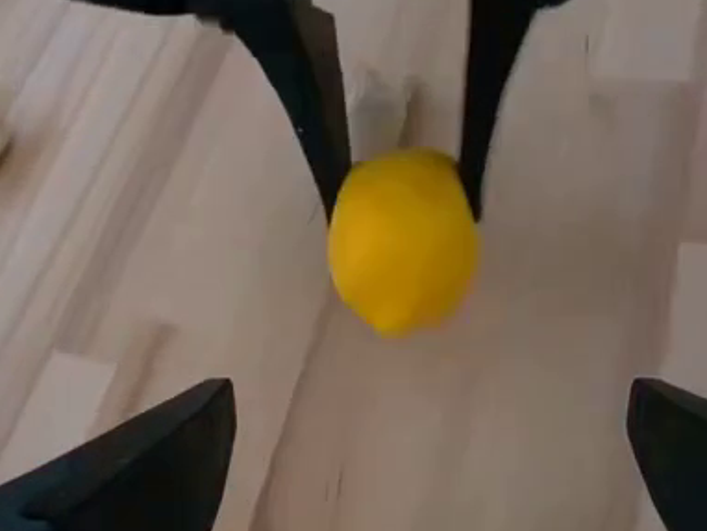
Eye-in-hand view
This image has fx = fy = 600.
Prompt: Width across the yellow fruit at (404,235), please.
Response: About 4.6 centimetres, judging by the image.

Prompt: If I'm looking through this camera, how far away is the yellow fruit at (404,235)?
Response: Close to 17.3 centimetres.

